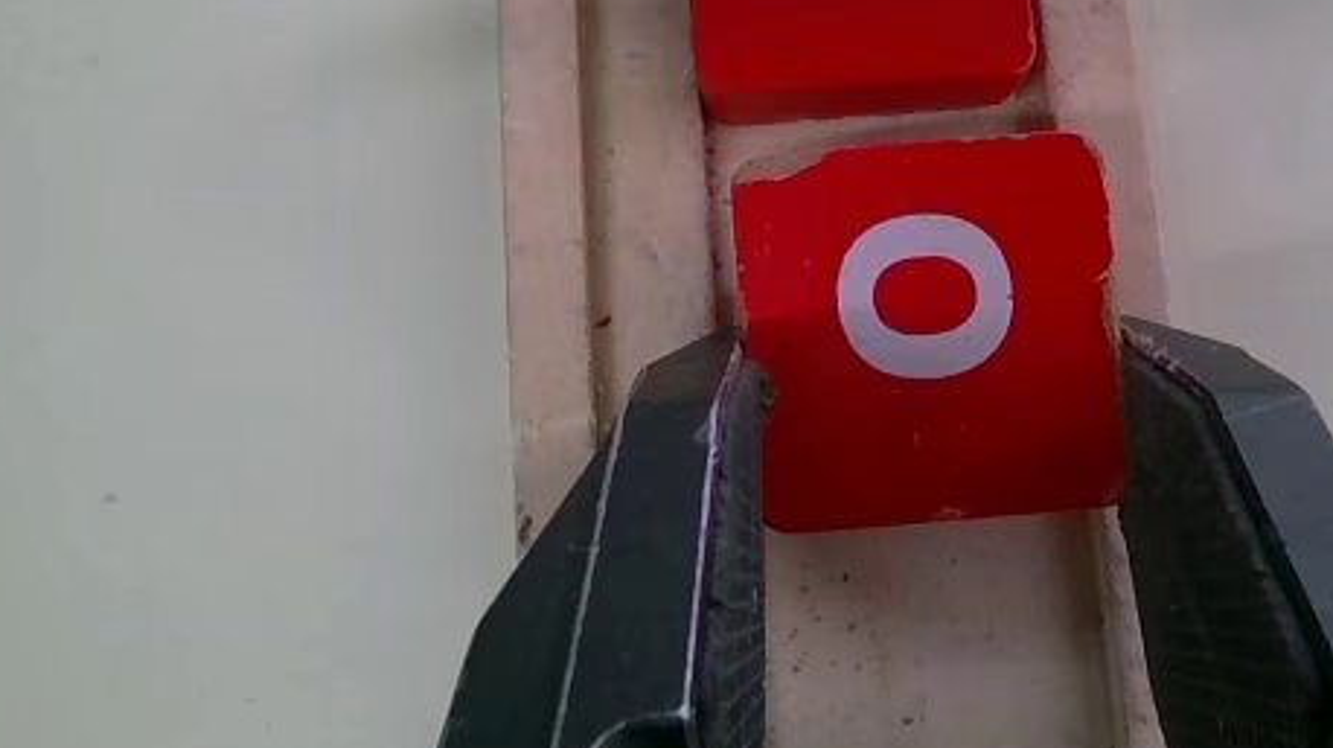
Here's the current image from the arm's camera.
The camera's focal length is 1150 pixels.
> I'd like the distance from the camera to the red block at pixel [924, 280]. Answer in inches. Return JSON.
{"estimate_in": 4}
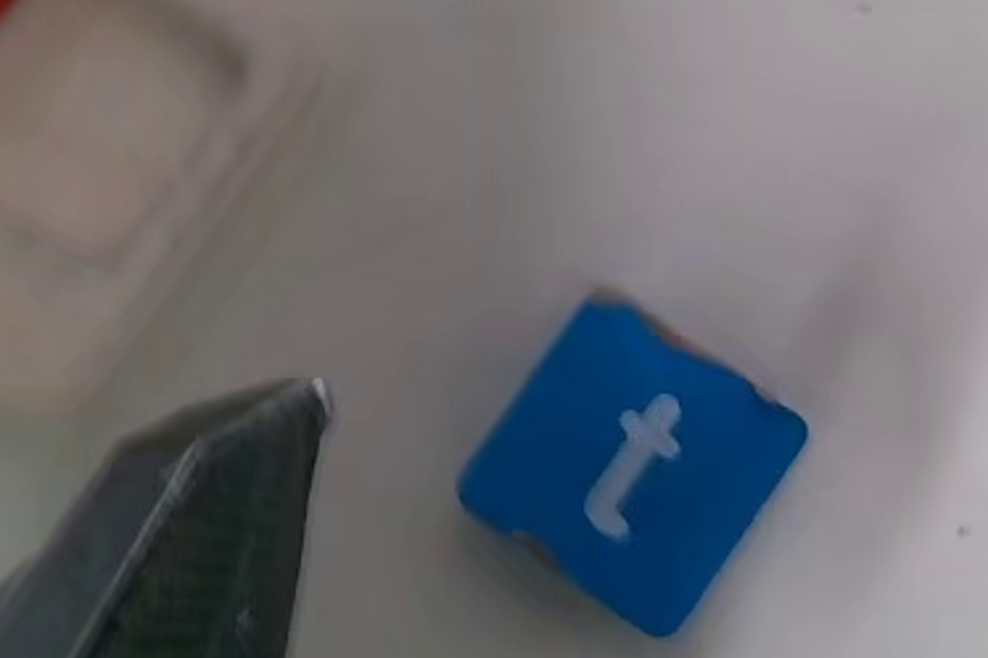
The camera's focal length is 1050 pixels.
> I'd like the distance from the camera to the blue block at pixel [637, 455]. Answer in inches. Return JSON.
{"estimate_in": 5}
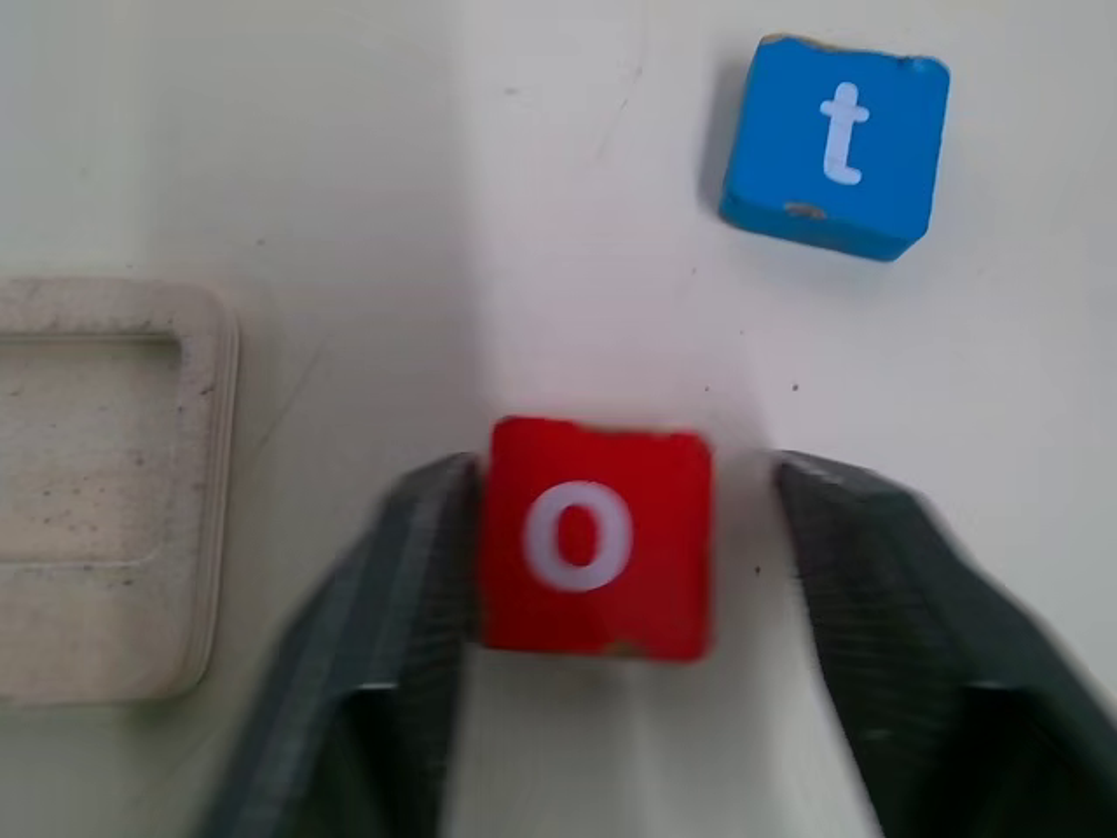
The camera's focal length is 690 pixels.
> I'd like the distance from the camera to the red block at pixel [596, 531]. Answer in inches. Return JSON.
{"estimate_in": 4}
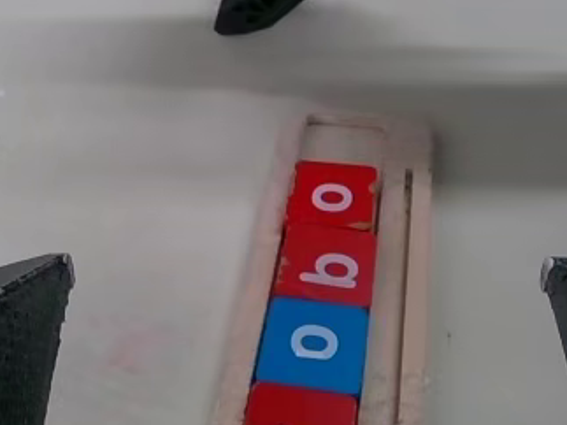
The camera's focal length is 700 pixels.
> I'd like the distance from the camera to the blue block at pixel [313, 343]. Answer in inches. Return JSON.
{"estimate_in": 8}
